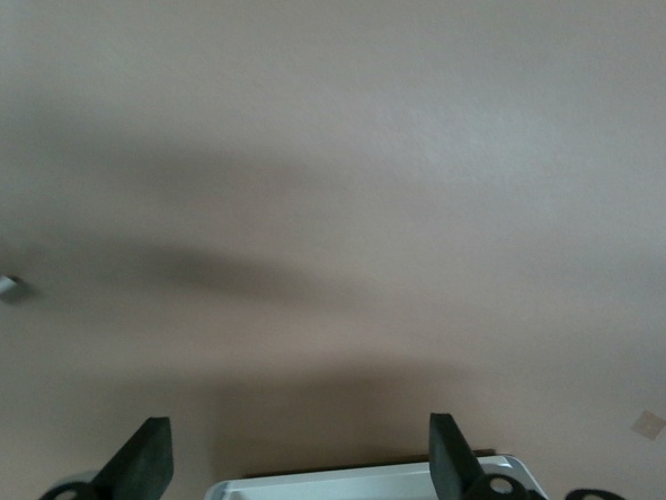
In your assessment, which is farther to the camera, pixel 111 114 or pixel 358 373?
pixel 358 373

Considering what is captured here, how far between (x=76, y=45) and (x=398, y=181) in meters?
0.244

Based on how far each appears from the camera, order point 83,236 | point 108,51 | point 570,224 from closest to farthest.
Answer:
point 108,51
point 83,236
point 570,224

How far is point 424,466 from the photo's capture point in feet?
1.263

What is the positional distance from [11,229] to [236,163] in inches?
6.89

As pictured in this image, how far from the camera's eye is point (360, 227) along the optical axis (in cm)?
34.1

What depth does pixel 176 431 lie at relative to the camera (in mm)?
372

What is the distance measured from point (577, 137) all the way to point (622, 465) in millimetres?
317

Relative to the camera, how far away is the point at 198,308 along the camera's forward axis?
0.347 m

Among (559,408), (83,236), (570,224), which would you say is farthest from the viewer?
(559,408)

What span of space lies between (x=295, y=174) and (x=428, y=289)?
5.56 inches

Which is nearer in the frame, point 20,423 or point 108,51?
point 108,51

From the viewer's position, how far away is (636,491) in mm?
422

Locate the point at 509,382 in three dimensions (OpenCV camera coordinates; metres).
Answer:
(0.156, 0.117, 0.383)

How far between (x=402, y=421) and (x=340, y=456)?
6.5cm

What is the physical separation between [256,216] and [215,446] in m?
0.208

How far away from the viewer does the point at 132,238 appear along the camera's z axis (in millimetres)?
330

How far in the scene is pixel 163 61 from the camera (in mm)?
303

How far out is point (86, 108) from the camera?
1.004 feet

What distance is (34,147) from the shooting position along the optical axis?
30.9cm

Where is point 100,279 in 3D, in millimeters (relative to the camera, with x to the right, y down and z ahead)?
(-180, 23, 335)

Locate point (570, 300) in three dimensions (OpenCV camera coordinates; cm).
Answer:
(20.1, 4.3, 36.8)
